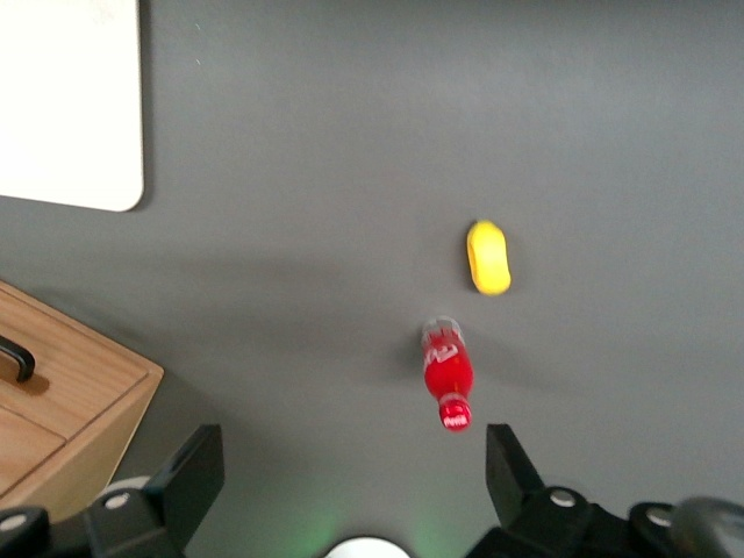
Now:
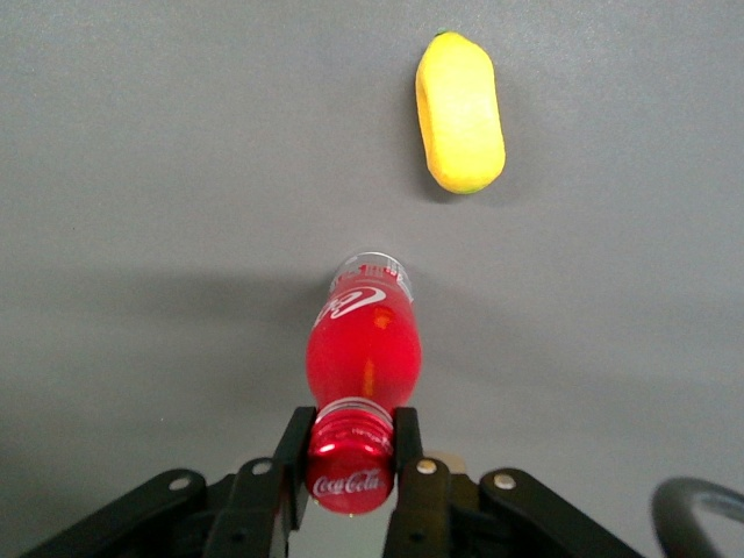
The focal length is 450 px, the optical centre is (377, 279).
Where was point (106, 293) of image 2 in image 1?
[301, 334]
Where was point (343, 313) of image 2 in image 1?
[443, 360]
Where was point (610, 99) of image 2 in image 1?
[566, 245]
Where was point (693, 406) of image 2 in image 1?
[615, 400]
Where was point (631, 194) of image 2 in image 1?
[577, 290]
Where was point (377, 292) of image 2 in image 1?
[453, 347]
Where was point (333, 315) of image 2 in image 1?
[438, 360]
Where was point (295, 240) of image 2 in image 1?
[402, 310]
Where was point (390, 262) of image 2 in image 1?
[453, 324]
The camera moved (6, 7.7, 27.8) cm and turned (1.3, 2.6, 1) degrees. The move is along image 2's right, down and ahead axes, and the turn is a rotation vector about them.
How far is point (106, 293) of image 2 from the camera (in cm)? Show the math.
Same point in image 1: (301, 334)
Lens distortion: small
Corrected for the turn = (301, 334) rotated by (-1.3, -2.6, -1) degrees = (281, 346)
Parallax in x = 281 − 106 = 175 px
Pixels from centre = 281 − 377 = -96 px
Depth = (focal length × move right − pixels from centre × move ahead) ÷ parallax = (450 × 6 − (-96) × 27.8) ÷ 175 = (2700 − (-2668.8)) ÷ 175 = 5368.8 ÷ 175 = 30.7 cm
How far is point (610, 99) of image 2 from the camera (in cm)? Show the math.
Same point in image 1: (566, 245)
Lens distortion: small
Corrected for the turn = (566, 245) rotated by (-1.3, -2.6, -1) degrees = (542, 253)
Parallax in y = 253 − 99 = 154 px
Pixels from centre = 253 − 279 = -26 px
Depth = (focal length × move down − pixels from centre × move ahead) ÷ parallax = (450 × 7.7 − (-26) × 27.8) ÷ 154 = (3465 − (-722.8)) ÷ 154 = 4187.8 ÷ 154 = 27.2 cm
